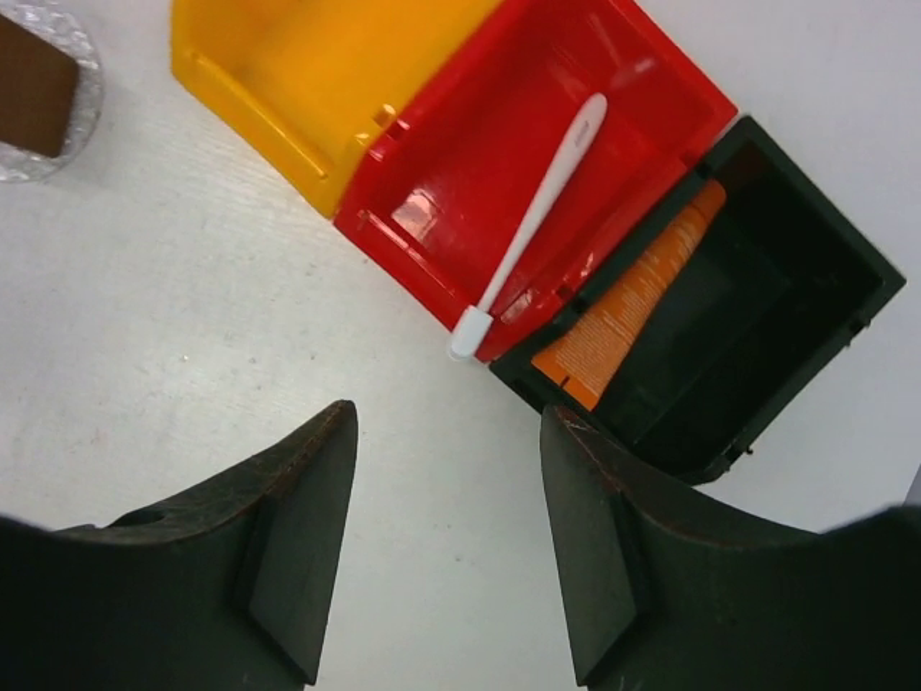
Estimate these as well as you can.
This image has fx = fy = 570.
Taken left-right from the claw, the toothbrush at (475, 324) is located 1.2 centimetres to the right.
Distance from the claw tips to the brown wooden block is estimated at 31.8 centimetres.
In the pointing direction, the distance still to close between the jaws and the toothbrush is 11.1 centimetres.
